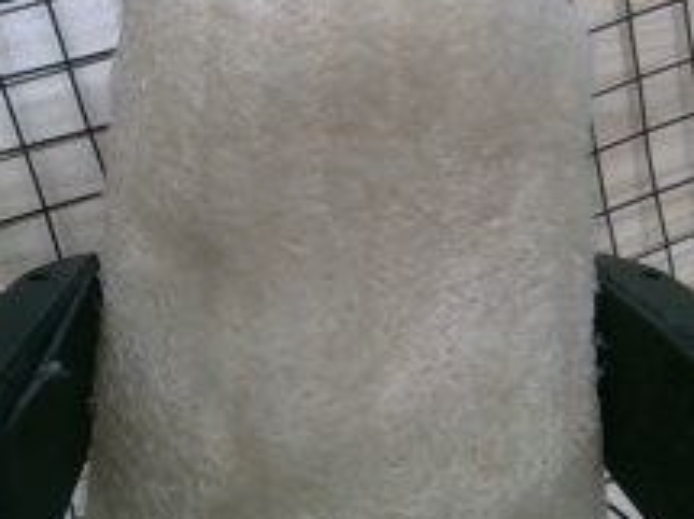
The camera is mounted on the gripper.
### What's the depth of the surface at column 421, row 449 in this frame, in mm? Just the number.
73

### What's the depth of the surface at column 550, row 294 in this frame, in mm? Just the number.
80

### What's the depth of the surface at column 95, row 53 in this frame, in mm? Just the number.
126

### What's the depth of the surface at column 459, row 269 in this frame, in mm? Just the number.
75

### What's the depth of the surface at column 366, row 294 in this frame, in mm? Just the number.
73

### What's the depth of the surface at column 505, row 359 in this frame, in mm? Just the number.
77

